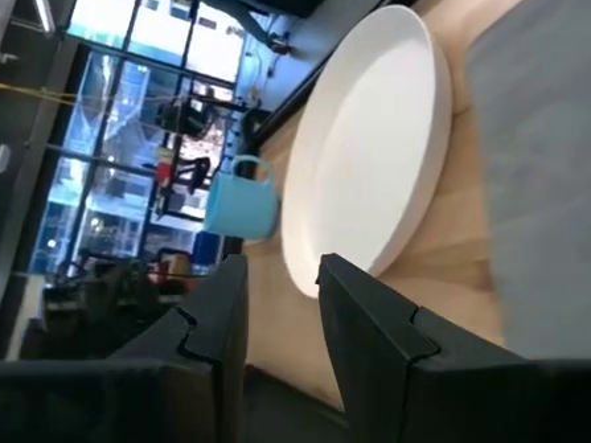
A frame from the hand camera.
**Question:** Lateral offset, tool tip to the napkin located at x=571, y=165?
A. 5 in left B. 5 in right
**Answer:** B.

